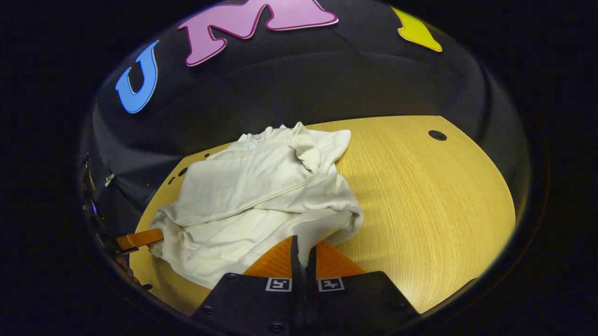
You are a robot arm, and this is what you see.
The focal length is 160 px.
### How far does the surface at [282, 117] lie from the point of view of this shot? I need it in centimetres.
Depth: 45.2 cm.

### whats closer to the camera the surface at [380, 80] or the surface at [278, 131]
Closer: the surface at [380, 80]

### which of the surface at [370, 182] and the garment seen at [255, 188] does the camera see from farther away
the garment seen at [255, 188]

